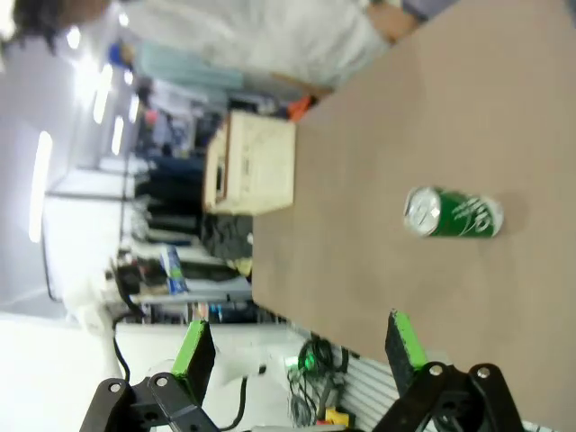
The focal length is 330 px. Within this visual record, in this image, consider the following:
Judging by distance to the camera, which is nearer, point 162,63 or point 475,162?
point 475,162

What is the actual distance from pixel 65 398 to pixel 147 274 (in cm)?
125.7

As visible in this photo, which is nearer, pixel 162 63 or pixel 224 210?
pixel 224 210

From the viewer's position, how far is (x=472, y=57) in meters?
0.383

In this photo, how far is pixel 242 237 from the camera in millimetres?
1884

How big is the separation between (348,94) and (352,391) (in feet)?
2.571

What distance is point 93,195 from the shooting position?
2020 mm

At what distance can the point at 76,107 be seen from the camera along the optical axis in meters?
2.579

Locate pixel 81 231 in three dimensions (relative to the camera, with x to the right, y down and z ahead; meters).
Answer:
(-1.422, 0.092, 1.961)

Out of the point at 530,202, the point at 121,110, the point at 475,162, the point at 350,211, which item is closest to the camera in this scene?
the point at 530,202

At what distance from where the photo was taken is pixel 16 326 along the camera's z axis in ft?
4.110

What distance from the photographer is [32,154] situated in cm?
212.7

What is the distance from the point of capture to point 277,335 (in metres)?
2.200

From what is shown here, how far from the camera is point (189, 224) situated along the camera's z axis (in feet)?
6.362

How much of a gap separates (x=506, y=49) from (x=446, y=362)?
0.447 meters

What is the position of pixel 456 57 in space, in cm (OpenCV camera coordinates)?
(25.9, -24.6, 41.2)

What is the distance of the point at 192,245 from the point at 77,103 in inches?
80.20

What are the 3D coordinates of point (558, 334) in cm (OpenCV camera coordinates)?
(30.3, 12.9, 25.8)

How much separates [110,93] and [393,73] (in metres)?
3.218

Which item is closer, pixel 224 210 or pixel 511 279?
pixel 511 279

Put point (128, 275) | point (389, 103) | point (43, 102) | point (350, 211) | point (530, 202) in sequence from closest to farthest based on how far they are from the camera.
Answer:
point (530, 202)
point (389, 103)
point (350, 211)
point (128, 275)
point (43, 102)

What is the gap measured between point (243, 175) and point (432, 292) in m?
0.582

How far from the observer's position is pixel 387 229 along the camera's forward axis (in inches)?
22.07
